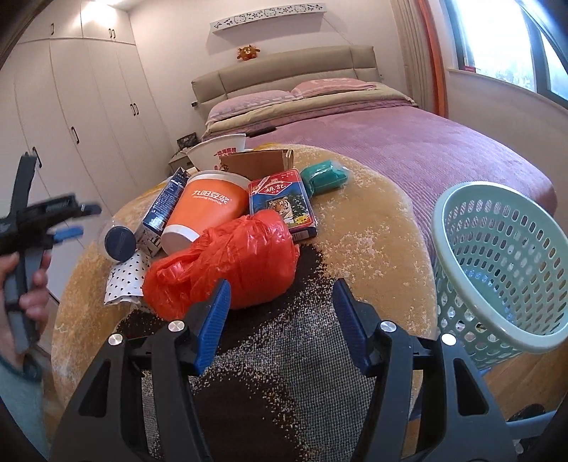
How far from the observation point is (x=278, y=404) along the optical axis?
10.1 cm

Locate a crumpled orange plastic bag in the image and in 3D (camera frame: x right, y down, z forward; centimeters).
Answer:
(231, 259), at (-3.1, 1.7, 12.6)

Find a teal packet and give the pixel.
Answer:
(325, 178)

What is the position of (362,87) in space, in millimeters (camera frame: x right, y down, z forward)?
(631, -1142, 1404)

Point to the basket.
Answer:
(497, 270)

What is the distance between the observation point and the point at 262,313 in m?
0.156

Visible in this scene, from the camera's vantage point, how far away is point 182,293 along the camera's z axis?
0.443 ft

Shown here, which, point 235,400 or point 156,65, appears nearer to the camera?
point 235,400

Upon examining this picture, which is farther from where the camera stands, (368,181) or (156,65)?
(156,65)

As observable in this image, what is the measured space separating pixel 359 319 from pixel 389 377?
0.032m

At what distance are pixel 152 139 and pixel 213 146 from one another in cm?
201.5

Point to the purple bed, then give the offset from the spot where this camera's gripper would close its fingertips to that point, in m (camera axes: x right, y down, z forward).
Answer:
[408,142], offset (0.538, -0.416, 0.652)

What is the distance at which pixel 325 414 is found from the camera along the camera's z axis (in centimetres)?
9.0

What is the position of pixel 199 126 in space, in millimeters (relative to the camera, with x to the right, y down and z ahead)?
(-899, -1108, 2031)

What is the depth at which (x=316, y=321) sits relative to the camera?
0.140 meters

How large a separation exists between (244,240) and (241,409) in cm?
11.1

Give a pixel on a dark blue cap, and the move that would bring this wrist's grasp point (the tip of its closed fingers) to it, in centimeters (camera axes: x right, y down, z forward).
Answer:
[121,243], offset (-17.9, -2.2, 6.2)

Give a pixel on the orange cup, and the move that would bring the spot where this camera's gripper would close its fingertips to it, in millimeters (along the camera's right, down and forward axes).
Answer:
(206, 213), offset (-78, -53, 78)

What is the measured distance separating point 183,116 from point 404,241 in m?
2.450

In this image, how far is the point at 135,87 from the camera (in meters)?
1.395

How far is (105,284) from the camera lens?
0.230 metres

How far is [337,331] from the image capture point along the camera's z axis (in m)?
0.130

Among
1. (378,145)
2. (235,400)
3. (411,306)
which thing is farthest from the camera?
(378,145)
